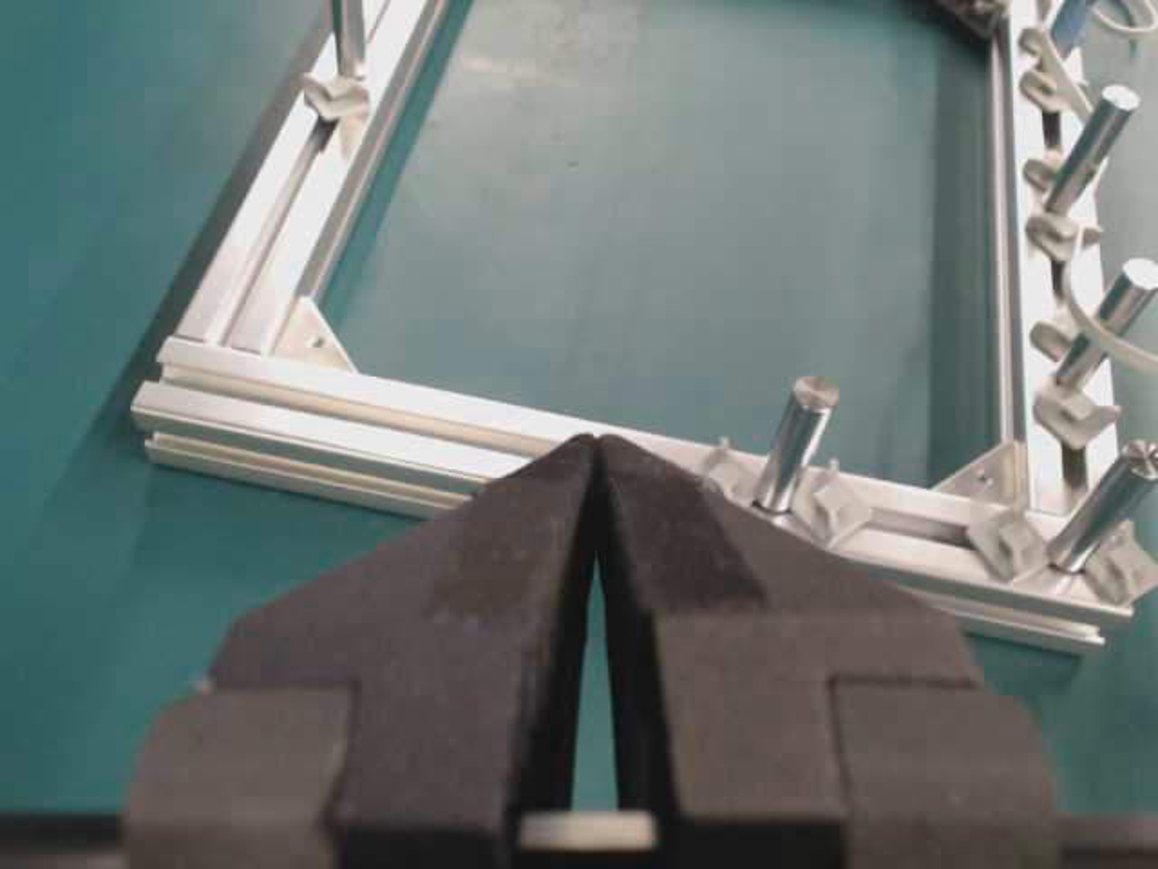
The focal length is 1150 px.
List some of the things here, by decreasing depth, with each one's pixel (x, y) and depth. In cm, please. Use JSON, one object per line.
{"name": "metal cylindrical peg", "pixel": [346, 62], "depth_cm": 43.0}
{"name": "metal cylindrical peg", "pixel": [1115, 105], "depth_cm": 38.0}
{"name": "aluminum profile frame", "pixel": [254, 384], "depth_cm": 35.2}
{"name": "metal cylindrical peg", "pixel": [1137, 283], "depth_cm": 33.3}
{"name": "metal cylindrical peg", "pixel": [811, 402], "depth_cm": 29.7}
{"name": "metal cylindrical peg", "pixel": [1135, 469], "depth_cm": 29.4}

